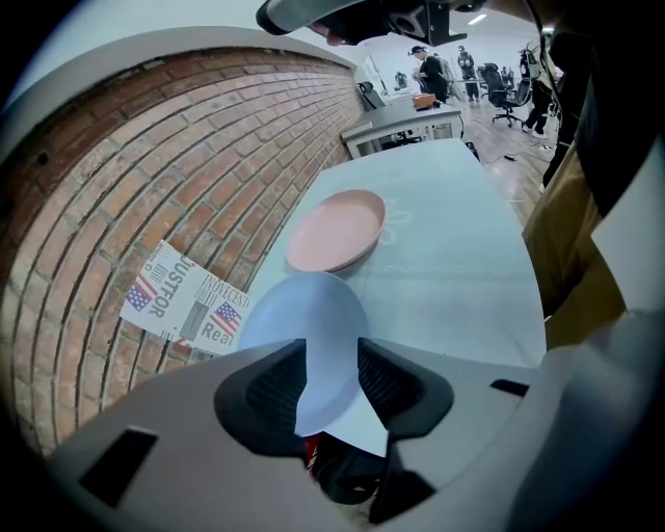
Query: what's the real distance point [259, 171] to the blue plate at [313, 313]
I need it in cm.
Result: About 54.5 cm
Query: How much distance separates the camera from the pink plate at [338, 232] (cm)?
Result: About 41.7 cm
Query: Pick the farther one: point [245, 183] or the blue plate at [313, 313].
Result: Point [245, 183]
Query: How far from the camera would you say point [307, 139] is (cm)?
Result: About 74.5 cm
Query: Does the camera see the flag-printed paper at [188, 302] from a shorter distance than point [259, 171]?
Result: Yes
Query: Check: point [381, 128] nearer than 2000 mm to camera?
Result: Yes
